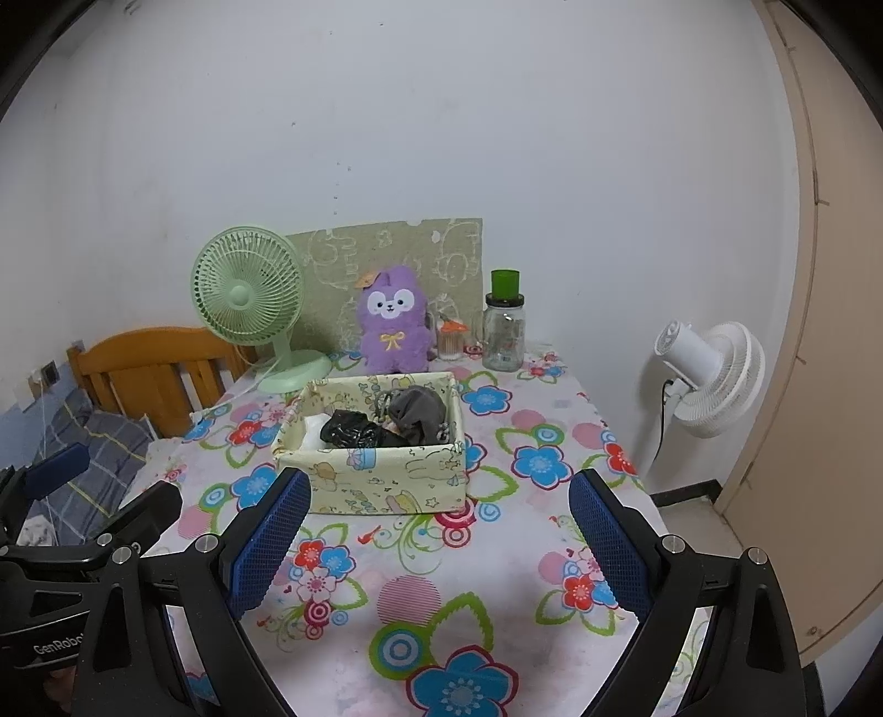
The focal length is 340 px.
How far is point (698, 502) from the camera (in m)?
1.066
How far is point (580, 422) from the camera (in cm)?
48.1
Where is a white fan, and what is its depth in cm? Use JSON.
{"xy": [706, 375], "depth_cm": 57.8}
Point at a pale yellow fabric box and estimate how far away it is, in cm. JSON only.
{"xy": [381, 480], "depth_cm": 31.8}
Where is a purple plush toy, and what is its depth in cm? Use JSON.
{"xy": [392, 322], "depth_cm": 62.2}
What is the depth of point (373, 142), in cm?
55.8
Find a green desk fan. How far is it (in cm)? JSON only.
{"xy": [248, 298], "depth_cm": 47.9}
